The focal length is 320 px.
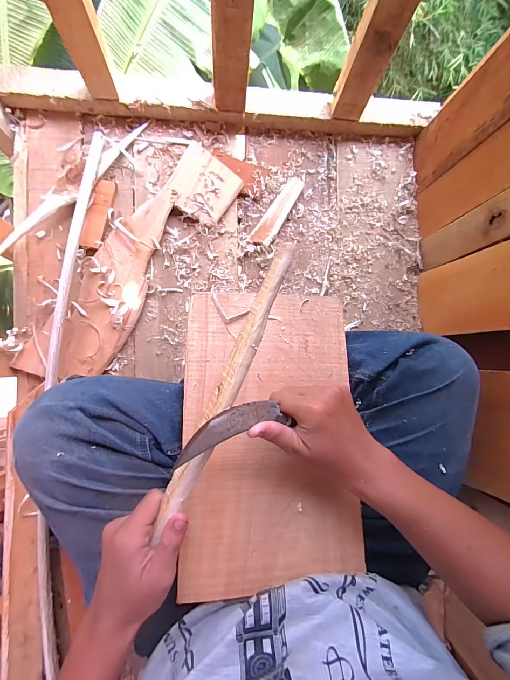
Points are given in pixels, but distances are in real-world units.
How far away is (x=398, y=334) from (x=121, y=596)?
0.412m

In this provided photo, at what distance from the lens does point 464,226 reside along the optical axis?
1.605ft

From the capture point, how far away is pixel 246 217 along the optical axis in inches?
22.84

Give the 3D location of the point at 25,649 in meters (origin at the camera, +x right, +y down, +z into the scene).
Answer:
(-0.346, 0.467, 0.485)

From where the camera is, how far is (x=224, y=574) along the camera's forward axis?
1.076 feet

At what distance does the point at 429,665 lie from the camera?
0.264m

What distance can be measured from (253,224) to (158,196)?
0.167 meters

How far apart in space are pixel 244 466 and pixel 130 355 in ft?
0.989

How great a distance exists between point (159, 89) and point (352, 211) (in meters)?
1.011

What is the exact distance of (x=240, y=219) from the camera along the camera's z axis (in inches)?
22.84

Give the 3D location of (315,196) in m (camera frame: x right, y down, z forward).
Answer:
(0.111, -0.264, 0.592)

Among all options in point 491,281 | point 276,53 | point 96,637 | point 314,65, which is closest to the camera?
point 96,637

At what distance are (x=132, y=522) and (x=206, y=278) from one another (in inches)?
15.28

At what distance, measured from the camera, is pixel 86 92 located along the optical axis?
52.2cm

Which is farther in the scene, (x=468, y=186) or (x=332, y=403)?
(x=468, y=186)

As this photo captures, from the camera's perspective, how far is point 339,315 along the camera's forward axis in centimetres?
41.8

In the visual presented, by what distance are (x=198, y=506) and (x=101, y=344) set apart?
1.053 ft

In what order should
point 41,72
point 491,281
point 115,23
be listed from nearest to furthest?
point 491,281
point 41,72
point 115,23

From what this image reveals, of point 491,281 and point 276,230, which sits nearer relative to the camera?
point 491,281

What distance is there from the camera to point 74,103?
52.8 cm

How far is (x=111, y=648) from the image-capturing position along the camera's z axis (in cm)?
26.9

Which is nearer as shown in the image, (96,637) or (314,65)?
(96,637)

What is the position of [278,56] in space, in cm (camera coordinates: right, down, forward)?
(12.6, -152.3, 172.8)
